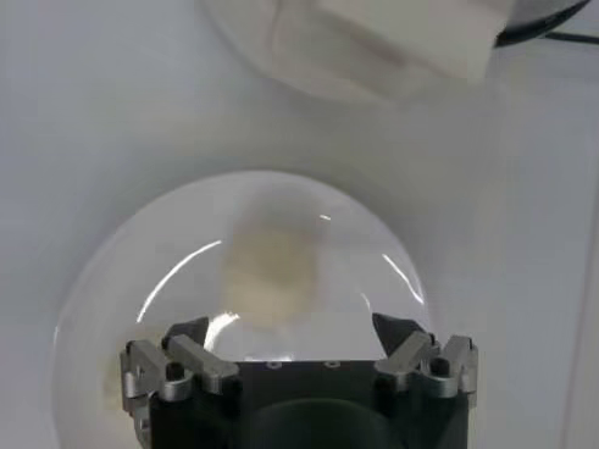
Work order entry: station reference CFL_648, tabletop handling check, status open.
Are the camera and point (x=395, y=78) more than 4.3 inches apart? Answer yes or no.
yes
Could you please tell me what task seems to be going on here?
Robotic gripper reaching over a plate
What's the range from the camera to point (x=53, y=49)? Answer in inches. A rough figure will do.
12
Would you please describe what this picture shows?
A dark gripper with two metallic-jointed fingers is held above a shiny white round dish with a blurry pale yellowish patch on it, on a light surface with another pale object at the top.
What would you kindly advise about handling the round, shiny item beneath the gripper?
Please approach it slowly and grip it gently, as its glossy surface may be slippery.
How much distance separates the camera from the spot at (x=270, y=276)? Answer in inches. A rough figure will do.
13
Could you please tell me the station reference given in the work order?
The station reference given is CFL_648.
